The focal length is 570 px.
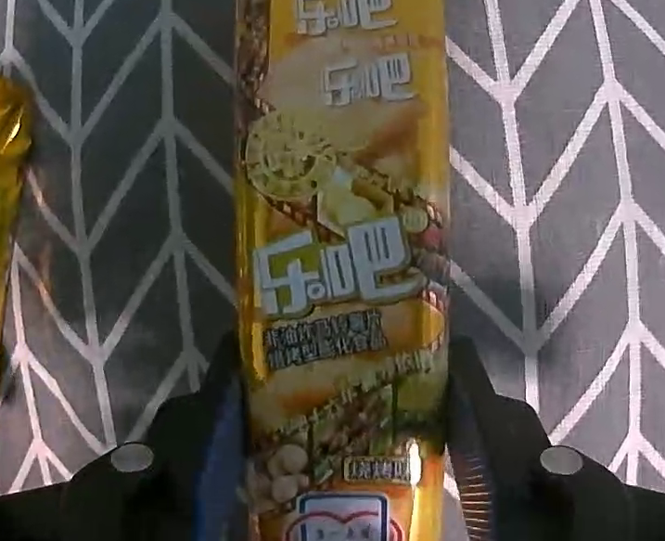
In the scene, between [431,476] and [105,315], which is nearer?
[431,476]

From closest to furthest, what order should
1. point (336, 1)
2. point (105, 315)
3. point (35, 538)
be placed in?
1. point (35, 538)
2. point (336, 1)
3. point (105, 315)

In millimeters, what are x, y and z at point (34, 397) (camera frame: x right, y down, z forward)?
(-90, 40, 155)

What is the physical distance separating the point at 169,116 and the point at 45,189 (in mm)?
44

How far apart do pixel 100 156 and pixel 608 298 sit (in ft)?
0.454

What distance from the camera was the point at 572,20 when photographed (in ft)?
0.415

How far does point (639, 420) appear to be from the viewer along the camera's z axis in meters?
0.131

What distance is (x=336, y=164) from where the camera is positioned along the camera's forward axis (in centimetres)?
9.7

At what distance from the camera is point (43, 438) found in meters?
0.155

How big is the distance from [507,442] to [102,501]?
6.1 cm

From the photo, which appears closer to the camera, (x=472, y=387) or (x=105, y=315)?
(x=472, y=387)

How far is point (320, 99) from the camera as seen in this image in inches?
3.80

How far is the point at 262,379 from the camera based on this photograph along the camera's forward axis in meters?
0.099

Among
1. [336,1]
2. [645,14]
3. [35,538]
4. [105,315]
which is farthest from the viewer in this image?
[105,315]

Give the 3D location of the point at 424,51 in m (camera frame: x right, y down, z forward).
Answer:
(0.016, -0.038, 0.094)

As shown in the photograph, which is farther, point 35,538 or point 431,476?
point 431,476

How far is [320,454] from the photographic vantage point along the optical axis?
0.098 m

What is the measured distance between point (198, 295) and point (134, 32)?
7.5 cm

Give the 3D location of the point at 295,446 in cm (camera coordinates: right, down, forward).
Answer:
(-0.7, 3.1, 9.9)

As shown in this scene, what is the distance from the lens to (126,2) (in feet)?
0.466

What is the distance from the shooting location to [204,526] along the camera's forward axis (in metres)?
0.073

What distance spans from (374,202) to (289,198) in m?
0.014
